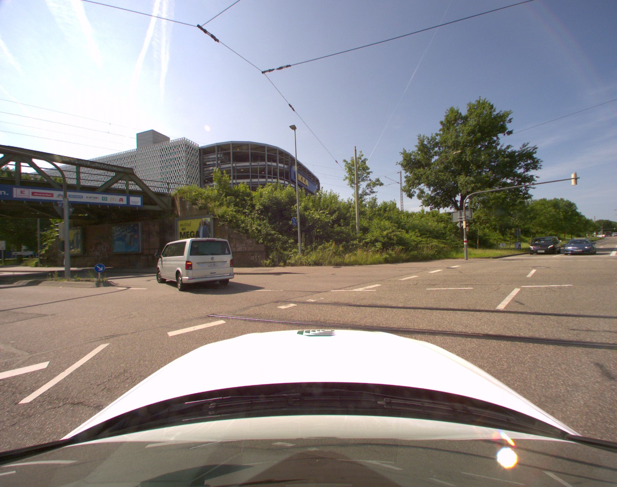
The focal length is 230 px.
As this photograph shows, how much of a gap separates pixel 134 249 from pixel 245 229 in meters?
11.7

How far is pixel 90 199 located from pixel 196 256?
54.5 ft

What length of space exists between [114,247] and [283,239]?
1708 cm

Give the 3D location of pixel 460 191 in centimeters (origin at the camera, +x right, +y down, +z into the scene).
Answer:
(2122, -713, 3308)

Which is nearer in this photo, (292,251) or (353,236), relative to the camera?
(292,251)

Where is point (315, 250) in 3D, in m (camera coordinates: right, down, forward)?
(0.22, 0.64, 18.01)

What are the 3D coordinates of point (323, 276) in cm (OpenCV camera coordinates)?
(52, 174, 1186)

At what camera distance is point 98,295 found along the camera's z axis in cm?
854

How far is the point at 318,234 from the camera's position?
18.7 m

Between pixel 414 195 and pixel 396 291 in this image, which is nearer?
pixel 396 291

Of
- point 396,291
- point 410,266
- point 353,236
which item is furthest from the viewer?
point 353,236

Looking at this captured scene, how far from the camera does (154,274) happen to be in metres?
16.3

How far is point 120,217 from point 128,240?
4335 millimetres

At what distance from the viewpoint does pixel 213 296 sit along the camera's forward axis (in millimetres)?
7434

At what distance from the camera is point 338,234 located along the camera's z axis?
1948 cm

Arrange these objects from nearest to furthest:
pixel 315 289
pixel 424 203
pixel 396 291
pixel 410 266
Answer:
pixel 396 291, pixel 315 289, pixel 410 266, pixel 424 203

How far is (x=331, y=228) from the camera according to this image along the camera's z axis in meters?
22.0

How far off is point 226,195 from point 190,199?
365 centimetres

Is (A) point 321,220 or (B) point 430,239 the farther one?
(B) point 430,239

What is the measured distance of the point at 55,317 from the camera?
5.77 metres

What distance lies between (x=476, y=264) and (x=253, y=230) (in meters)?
15.8

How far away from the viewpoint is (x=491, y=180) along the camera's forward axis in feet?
98.5

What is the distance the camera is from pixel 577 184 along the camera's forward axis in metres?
16.5
